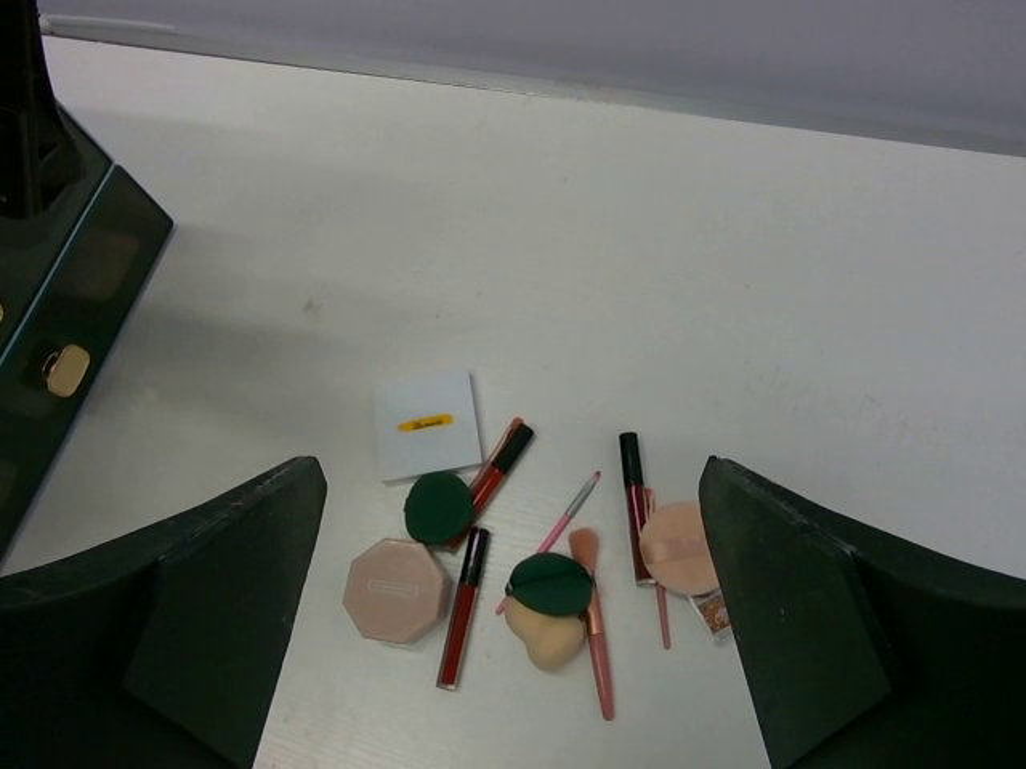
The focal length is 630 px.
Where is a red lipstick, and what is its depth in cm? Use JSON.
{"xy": [478, 537], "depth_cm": 43.0}
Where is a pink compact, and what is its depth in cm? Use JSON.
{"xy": [396, 585], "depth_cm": 40.5}
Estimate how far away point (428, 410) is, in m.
0.469
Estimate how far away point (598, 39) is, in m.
0.581
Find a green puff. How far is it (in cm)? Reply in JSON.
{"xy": [550, 583], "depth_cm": 39.4}
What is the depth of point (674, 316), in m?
0.489
